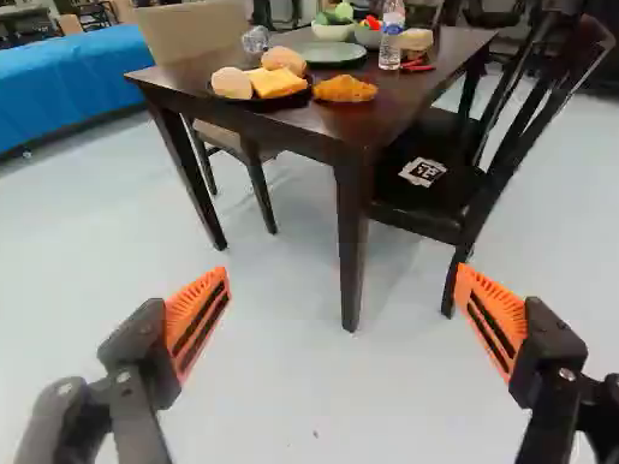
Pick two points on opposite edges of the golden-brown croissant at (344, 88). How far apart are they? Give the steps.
True span ≈ 14.4 cm
Opposite edges: (313, 88), (378, 88)
Apparent span = 378 − 313 = 65 px
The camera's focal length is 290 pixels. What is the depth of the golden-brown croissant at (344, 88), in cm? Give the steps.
Distance = focal length × true span / apparent span = 290 × 14.4 / 65 = 64.2 cm
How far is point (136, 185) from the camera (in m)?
1.60
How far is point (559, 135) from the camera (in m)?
2.07
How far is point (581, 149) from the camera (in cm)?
190.5
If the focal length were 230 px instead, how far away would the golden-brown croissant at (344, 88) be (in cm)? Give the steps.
Distance = focal length × true span / apparent span = 230 × 14.4 / 65 = 51.0 cm
